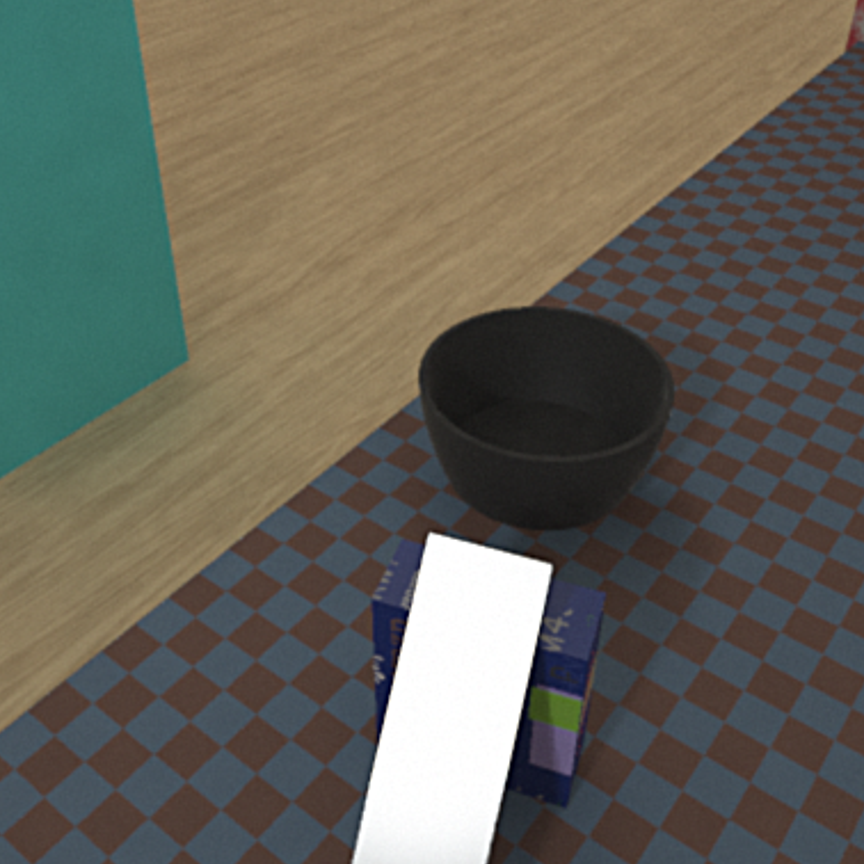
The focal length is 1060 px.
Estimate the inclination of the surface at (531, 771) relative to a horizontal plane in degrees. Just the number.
90
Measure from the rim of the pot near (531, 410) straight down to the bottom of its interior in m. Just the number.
0.06
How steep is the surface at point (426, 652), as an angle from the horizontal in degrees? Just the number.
46
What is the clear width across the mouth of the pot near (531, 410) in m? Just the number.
0.12
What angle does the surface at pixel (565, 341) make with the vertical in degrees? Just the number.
10
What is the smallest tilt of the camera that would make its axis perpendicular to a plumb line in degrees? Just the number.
40
